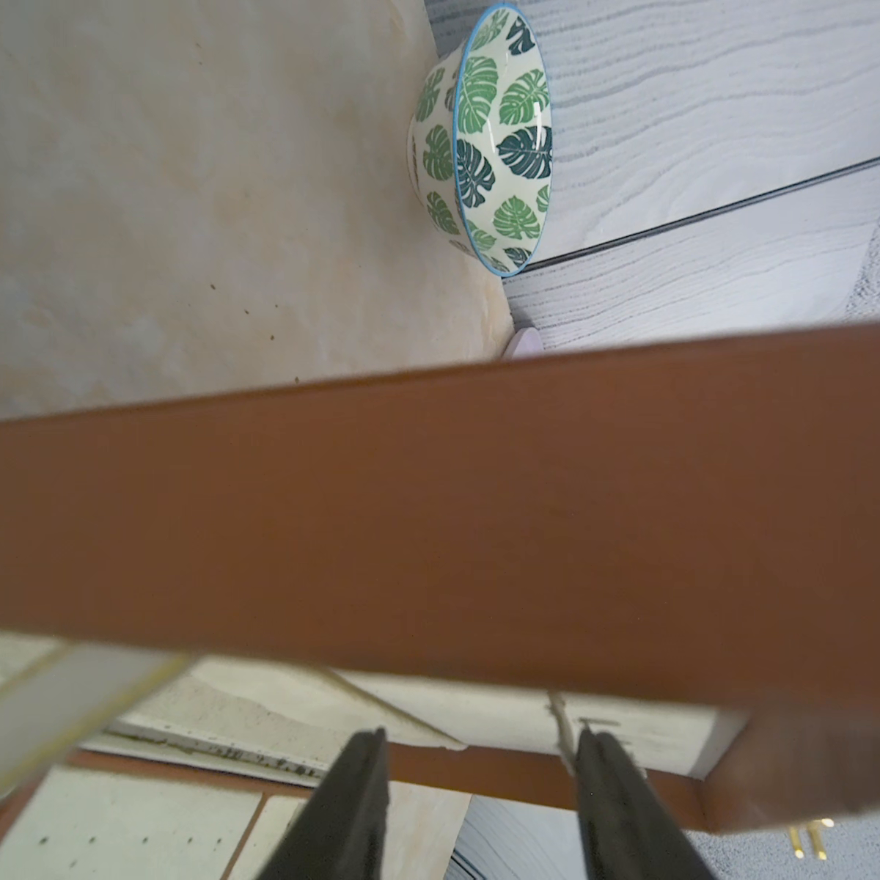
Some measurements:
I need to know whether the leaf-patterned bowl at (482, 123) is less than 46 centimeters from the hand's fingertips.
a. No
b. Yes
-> b. Yes
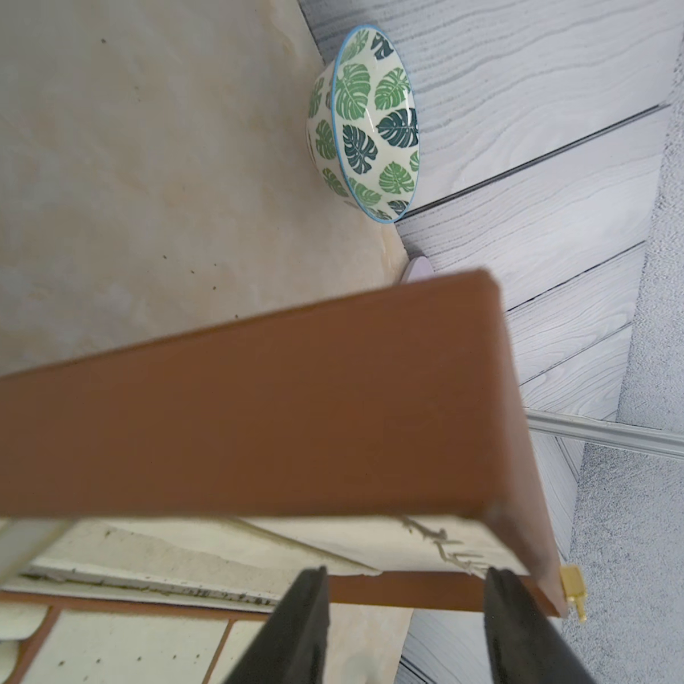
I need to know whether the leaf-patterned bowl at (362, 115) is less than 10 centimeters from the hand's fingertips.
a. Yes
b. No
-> b. No
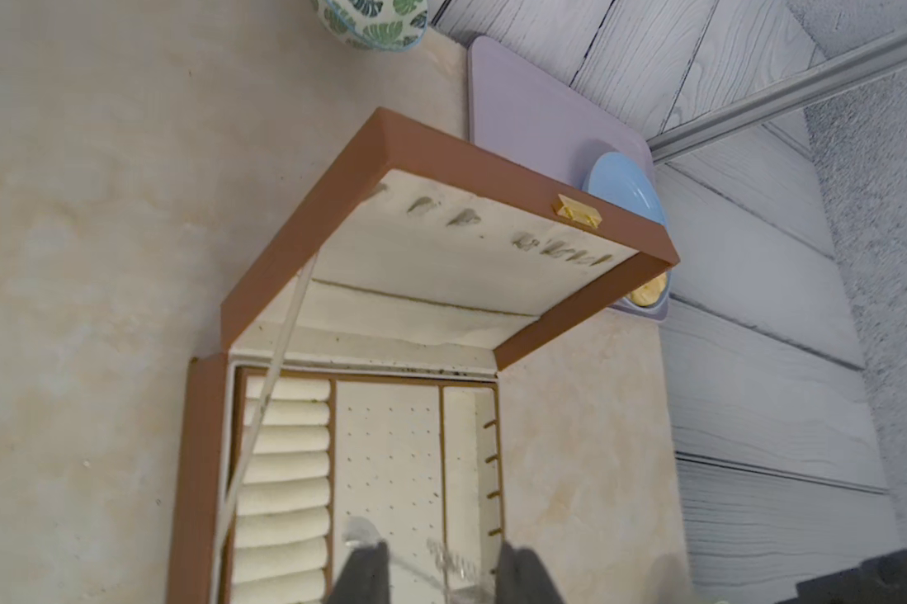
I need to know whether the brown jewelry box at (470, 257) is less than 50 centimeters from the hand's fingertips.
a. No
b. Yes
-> b. Yes
